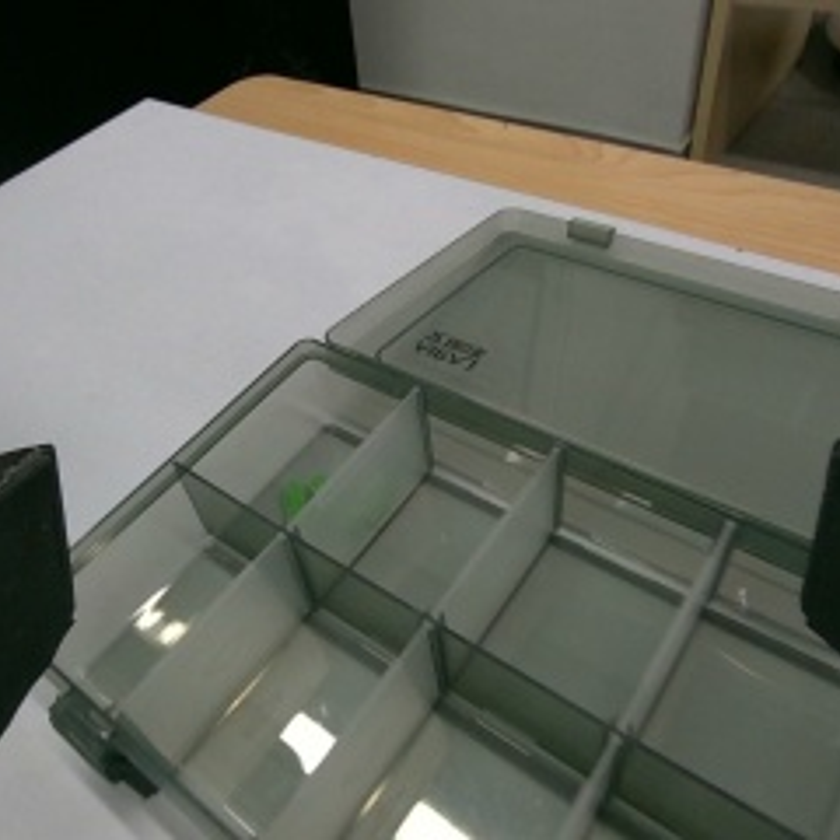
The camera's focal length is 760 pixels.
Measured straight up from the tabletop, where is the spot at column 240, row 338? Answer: 0.000 meters
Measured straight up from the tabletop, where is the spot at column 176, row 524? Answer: 0.019 meters
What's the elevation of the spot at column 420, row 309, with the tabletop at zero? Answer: 0.019 meters
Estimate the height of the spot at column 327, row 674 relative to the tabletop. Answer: 0.000 meters
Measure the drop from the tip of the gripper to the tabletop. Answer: 0.120 meters
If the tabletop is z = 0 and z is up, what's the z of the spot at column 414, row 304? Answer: 0.019 meters
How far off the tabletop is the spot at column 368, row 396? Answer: 0.021 meters
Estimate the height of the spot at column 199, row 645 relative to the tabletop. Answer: 0.033 meters
